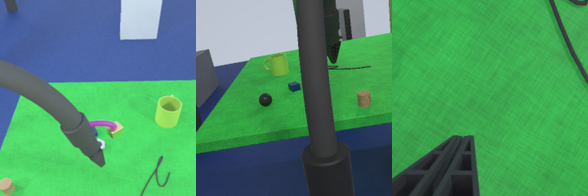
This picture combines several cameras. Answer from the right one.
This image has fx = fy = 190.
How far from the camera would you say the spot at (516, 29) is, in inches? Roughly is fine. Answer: Roughly 7 inches.
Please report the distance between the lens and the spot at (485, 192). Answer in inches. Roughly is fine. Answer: It's roughly 7 inches from the lens.
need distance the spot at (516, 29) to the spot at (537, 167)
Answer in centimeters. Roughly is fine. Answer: Estimated: 13 centimeters.
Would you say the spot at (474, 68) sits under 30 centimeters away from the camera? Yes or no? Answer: yes
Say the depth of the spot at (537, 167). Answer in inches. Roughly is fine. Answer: Roughly 7 inches from the viewpoint.
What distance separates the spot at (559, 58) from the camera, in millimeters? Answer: The depth is 173 millimeters.
